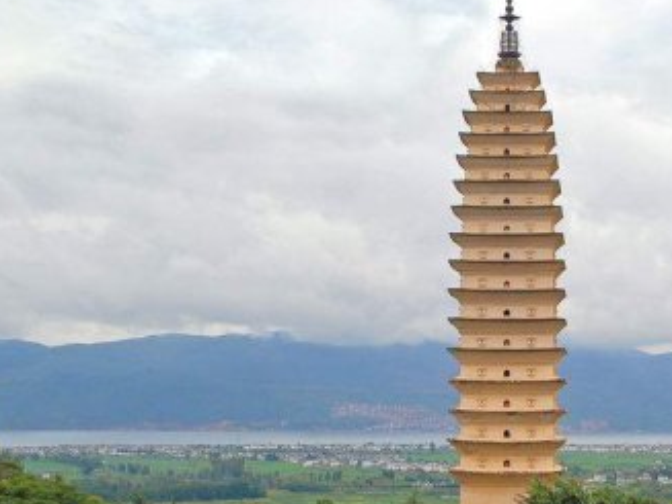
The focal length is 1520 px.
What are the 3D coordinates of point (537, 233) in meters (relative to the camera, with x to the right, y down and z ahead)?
(6.95, -0.64, 52.01)

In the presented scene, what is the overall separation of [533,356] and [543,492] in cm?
1414

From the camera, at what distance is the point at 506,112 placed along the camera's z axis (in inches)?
2106

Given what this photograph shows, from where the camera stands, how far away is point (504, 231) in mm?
52197

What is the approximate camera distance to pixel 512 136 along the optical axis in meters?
53.1

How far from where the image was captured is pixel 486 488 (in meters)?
50.8

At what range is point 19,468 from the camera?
5710 centimetres

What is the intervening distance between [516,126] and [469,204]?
330 centimetres

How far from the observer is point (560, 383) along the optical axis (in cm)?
5185

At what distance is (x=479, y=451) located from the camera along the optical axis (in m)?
51.0

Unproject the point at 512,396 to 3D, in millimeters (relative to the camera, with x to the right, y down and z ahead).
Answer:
(5991, 4881, 51180)

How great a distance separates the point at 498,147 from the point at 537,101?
89.8 inches

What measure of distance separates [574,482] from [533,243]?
51.4 feet

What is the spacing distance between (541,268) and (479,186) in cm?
367

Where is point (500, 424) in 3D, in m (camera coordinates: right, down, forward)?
(5.55, 5.83, 51.00)

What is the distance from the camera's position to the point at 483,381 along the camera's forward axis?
2020 inches

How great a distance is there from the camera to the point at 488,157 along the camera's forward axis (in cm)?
5304

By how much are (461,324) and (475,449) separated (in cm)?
429
